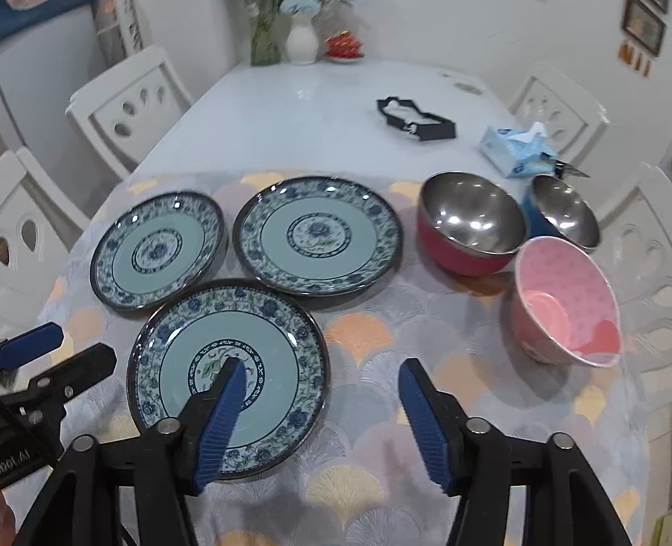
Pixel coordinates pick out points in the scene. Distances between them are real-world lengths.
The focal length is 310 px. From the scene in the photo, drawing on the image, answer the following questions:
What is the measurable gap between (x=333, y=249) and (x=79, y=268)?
31.7 cm

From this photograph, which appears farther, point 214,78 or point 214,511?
point 214,78

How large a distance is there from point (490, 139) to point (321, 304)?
0.416 m

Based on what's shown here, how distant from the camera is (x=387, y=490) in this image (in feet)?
0.616

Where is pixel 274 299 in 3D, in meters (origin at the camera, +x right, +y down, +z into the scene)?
(-0.055, 0.023, 0.271)

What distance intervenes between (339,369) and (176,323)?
6.02 inches

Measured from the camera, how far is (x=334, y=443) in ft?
0.688

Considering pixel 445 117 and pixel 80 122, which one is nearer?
pixel 80 122

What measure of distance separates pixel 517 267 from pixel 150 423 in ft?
1.087

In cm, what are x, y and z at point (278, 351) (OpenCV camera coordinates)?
(-4.8, 6.6, 25.1)

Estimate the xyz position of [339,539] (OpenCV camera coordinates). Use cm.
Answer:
(0.6, 19.1, 16.3)

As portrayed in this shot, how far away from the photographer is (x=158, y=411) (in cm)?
20.7

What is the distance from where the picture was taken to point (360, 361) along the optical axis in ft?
0.821

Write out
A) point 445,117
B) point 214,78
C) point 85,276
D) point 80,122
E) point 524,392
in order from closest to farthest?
point 524,392
point 85,276
point 80,122
point 445,117
point 214,78

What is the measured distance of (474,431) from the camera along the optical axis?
2.81 inches

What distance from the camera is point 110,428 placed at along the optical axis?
7.66 inches

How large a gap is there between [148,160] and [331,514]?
1.874 ft

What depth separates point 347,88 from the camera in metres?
0.623

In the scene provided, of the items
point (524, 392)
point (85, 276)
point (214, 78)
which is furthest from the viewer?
point (214, 78)

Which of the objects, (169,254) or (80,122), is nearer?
(169,254)

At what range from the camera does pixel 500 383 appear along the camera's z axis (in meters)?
0.238

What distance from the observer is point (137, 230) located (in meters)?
0.330

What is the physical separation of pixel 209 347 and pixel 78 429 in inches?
6.45
